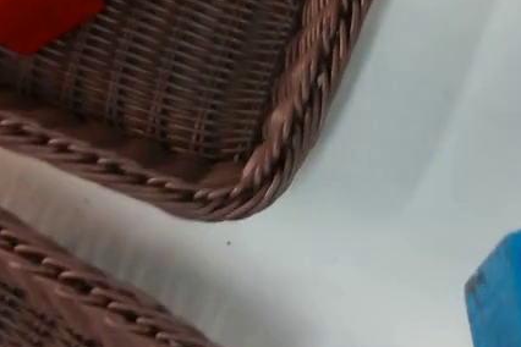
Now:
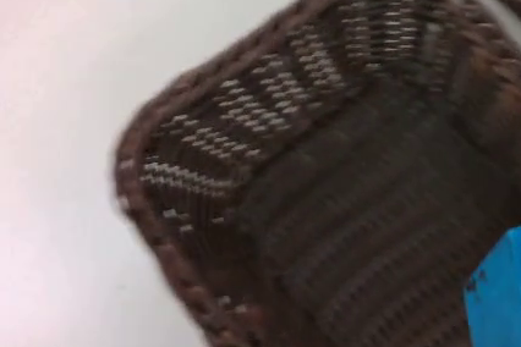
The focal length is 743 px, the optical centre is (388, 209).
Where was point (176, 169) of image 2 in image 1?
out of view
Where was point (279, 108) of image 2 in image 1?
out of view
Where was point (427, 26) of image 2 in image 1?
out of view
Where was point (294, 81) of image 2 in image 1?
out of view
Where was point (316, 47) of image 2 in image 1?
out of view
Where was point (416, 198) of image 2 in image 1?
out of view
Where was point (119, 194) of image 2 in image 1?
out of view
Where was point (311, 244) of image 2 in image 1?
out of view
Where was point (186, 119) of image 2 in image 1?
out of view
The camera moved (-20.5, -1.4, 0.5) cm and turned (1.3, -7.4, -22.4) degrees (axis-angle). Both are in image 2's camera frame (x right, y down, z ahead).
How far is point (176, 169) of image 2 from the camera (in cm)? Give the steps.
Match in image 1: out of view, so can't triangulate
Depth by eye ≈ 36.0 cm
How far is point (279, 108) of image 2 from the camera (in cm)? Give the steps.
Match in image 1: out of view, so can't triangulate
Depth by eye ≈ 37.9 cm
